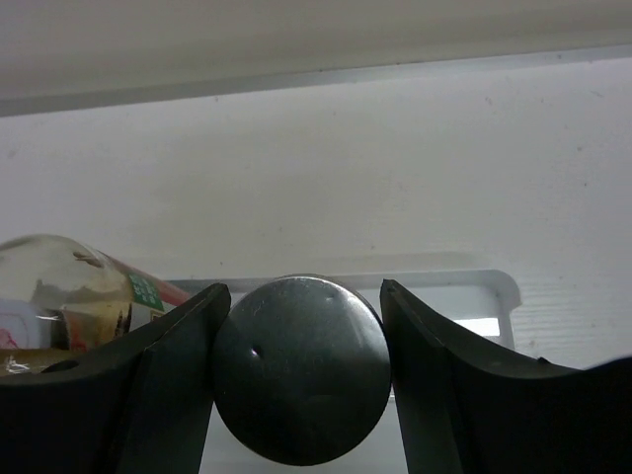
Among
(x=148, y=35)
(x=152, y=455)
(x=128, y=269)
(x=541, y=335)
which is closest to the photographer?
(x=152, y=455)

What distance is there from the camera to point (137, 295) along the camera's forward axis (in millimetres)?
153

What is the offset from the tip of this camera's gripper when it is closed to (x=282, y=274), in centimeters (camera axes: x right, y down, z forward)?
(-2.3, 0.7, 15.9)

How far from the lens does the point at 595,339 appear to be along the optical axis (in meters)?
0.266

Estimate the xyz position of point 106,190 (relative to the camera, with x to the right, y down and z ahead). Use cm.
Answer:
(-19.5, -4.6, 35.5)

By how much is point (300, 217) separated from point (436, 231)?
0.360ft

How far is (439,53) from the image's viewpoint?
0.371 m

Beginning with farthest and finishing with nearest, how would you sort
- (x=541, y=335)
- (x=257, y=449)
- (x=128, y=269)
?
(x=541, y=335)
(x=128, y=269)
(x=257, y=449)

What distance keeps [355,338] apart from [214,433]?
0.212 m

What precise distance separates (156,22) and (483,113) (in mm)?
297

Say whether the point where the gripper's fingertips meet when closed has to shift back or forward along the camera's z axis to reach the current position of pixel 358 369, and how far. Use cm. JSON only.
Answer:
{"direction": "back", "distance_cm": 4.1}

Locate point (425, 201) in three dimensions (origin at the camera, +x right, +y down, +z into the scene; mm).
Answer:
(87, -31, 314)

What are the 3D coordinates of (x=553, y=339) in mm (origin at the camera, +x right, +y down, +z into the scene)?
(165, 69, 269)

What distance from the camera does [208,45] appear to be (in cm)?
36.7

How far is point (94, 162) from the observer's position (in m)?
0.367

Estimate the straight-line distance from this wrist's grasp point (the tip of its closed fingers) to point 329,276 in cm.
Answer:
15.5

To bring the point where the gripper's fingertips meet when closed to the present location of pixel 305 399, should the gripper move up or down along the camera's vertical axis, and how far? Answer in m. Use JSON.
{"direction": "down", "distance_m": 0.025}

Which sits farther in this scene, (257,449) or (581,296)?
(581,296)

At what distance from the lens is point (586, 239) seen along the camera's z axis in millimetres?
289

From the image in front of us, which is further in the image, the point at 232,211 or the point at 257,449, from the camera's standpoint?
the point at 232,211

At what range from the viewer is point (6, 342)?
107 millimetres

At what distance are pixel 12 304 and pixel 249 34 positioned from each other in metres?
0.318

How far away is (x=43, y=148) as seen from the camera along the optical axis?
38.0cm

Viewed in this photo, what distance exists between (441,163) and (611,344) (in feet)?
0.584

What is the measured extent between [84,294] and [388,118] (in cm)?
28.5

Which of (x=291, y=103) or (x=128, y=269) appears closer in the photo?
(x=128, y=269)

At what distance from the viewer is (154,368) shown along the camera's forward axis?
0.083m
